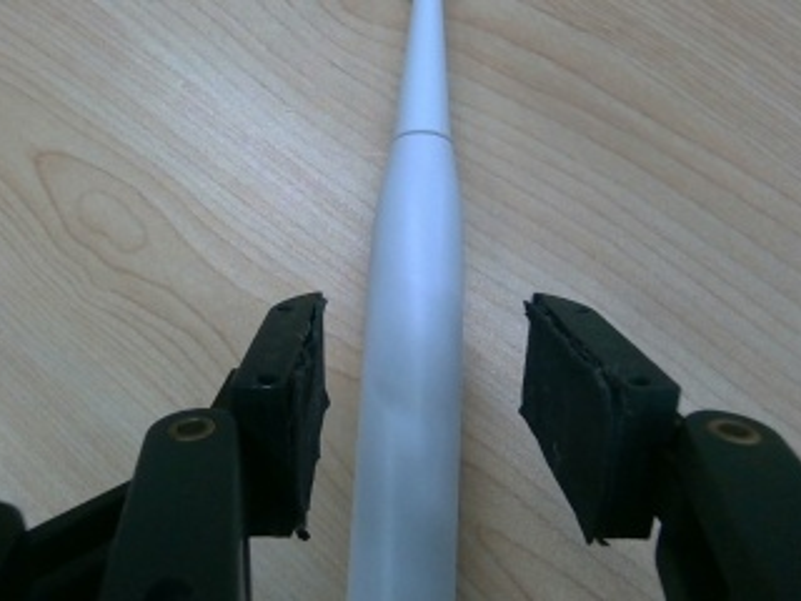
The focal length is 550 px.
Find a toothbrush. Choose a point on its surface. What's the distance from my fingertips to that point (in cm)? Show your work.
Where the fingertips would meet: at (422, 331), depth ≈ 11.2 cm
Toothbrush: at (404, 522), depth ≈ 12.0 cm
Forward = object depth - fingertip depth = 12.0 - 11.2 = 0.8 cm
Right of the fingertips ≈ -0.3 cm
Down from the fingertips ≈ 4.3 cm
Distance = √(forward² + right² + down²) = √(0.8² + (-0.3)² + 4.3²) = 4.4 cm
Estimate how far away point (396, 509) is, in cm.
12.1
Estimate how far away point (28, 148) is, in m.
0.163
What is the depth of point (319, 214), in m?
0.156
